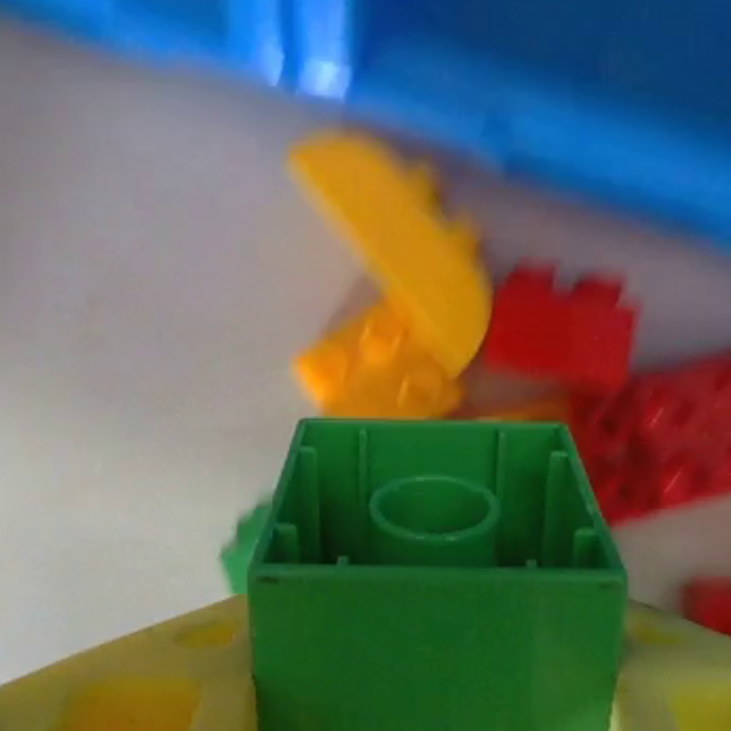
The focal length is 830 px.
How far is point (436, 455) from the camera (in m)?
0.10
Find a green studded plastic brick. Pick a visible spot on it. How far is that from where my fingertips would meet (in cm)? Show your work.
Where the fingertips would meet: at (432, 637), depth ≈ 9.4 cm
Green studded plastic brick: at (436, 594), depth ≈ 6.9 cm
Ahead = object depth - fingertip depth = 6.9 - 9.4 = -2.5 cm
Right of the fingertips ≈ 0.0 cm
Down from the fingertips ≈ -1.3 cm
Distance = √(ahead² + right² + down²) = √((-2.5)² + 0.0² + (-1.3)²) = 2.8 cm
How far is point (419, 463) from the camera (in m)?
0.10
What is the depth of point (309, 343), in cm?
22.2
